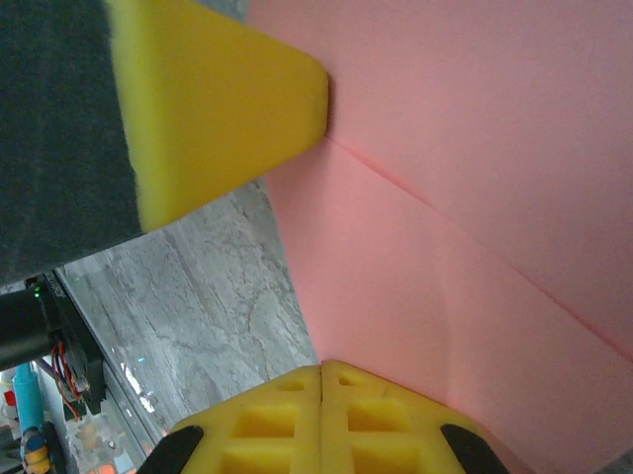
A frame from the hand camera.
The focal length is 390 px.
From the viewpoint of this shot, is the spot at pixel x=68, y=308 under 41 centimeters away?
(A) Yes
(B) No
(A) Yes
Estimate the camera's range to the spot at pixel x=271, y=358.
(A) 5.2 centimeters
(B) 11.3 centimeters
(B) 11.3 centimeters
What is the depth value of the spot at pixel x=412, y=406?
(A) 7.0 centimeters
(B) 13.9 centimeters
(A) 7.0 centimeters
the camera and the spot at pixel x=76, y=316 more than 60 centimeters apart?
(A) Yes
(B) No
(B) No
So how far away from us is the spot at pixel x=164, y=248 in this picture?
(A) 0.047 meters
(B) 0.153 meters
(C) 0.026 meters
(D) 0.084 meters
(B) 0.153 meters
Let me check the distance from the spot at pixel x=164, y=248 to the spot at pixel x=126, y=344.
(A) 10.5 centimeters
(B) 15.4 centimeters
(A) 10.5 centimeters
